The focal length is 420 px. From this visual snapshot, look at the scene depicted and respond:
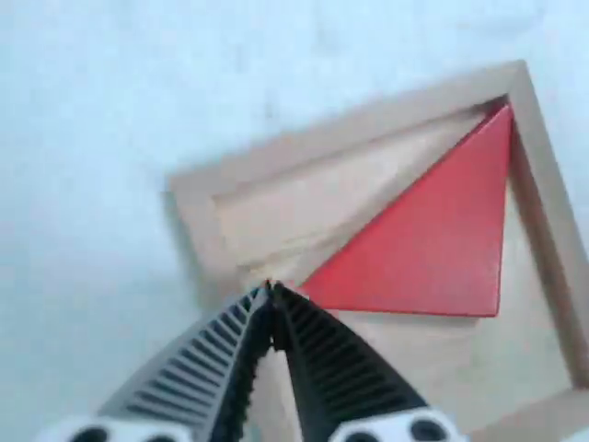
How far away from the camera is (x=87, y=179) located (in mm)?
117

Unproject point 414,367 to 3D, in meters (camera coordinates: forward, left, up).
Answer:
(0.129, -0.040, -0.047)

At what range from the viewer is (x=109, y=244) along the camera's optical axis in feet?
0.390

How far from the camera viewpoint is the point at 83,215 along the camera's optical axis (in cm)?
11.8

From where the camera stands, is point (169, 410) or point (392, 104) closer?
point (169, 410)

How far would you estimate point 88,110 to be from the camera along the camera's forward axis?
0.117m

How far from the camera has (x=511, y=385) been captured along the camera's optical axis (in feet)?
0.440

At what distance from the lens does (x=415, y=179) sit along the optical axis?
0.125 metres

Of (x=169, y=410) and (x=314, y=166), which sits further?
(x=314, y=166)

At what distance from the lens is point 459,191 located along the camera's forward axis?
4.92 inches

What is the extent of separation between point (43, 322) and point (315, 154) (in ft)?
0.293

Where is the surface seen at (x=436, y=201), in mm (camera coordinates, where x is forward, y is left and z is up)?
(124, -45, 4)

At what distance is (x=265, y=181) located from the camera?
0.382ft

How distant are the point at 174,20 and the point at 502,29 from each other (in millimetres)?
99

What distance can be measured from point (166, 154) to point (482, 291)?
10.2 centimetres

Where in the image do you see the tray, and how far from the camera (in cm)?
(368, 121), 12.0 cm
